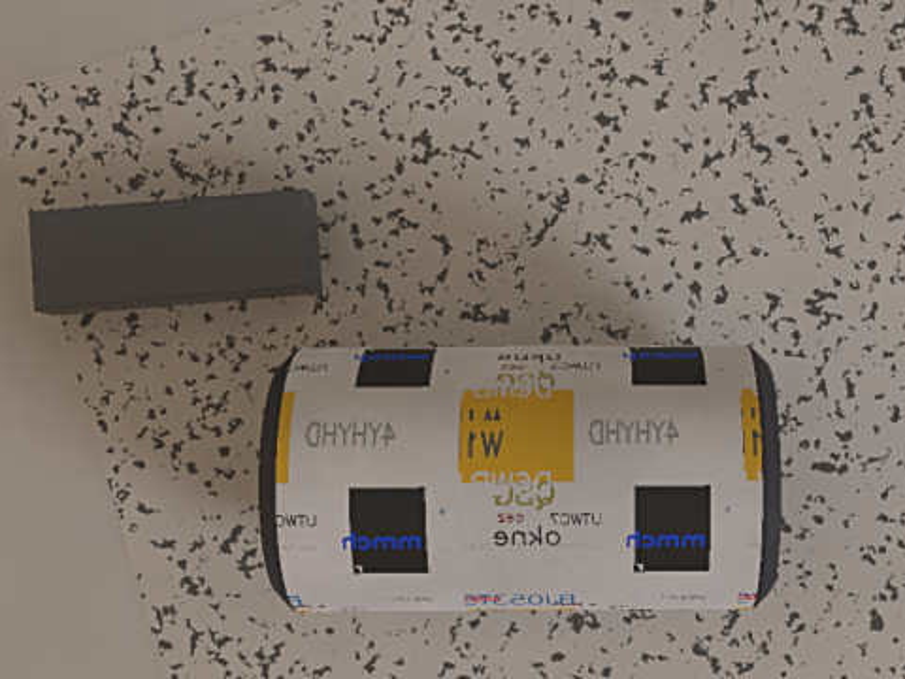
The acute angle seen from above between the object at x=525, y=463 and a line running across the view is 0°.
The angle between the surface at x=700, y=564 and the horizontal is 38°.
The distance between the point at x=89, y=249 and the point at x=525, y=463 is 14.1 centimetres.
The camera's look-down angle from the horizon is 83°.
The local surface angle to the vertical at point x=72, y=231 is 90°.
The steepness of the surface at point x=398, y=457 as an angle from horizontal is 10°.
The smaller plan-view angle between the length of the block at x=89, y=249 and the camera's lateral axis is 4°.
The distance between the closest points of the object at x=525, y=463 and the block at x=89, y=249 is 2.1 centimetres.
